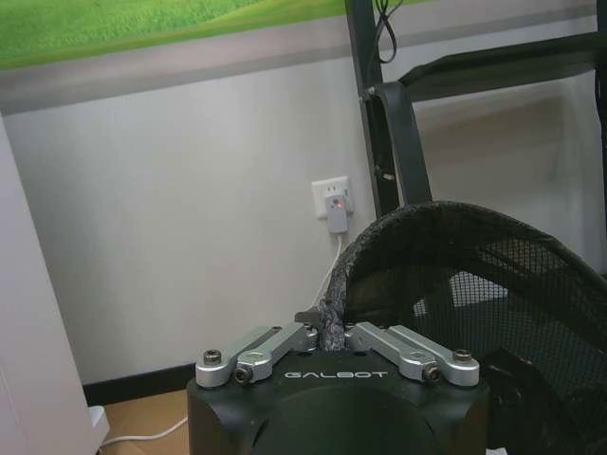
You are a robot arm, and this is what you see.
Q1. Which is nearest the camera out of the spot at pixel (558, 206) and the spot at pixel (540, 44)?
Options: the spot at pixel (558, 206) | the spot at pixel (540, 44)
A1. the spot at pixel (540, 44)

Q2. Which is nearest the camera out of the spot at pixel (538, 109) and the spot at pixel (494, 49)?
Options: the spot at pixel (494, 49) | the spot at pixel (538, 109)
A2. the spot at pixel (494, 49)

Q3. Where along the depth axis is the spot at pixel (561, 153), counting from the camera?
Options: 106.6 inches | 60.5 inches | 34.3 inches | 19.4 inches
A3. 34.3 inches

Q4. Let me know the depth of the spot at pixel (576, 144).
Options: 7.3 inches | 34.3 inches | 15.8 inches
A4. 34.3 inches

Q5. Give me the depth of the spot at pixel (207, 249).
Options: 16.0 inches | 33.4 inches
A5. 33.4 inches

